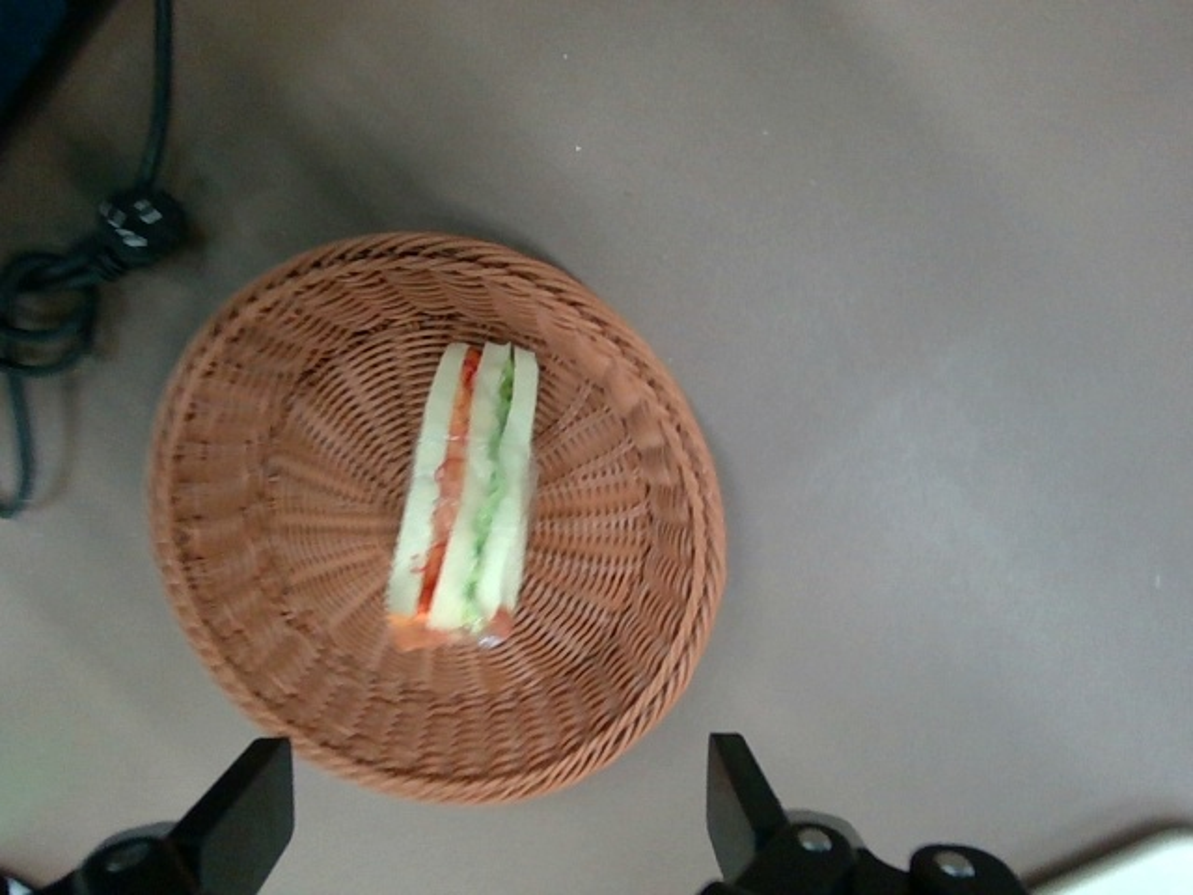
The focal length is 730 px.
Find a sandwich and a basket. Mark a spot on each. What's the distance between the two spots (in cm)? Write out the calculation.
Sandwich: pixel (466, 502), depth ≈ 30.2 cm
Basket: pixel (261, 558), depth ≈ 40.4 cm
Gap across the image ≈ 14.0 cm
Depth gap = 40.4 - 30.2 = 10.2 cm
Distance = sqrt(gap across the image^2 + depth gap^2) = sqrt(14.0^2 + 10.2^2) = 17.3 cm
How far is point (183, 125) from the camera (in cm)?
37.5
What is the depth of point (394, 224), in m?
0.375
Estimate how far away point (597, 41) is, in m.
0.346
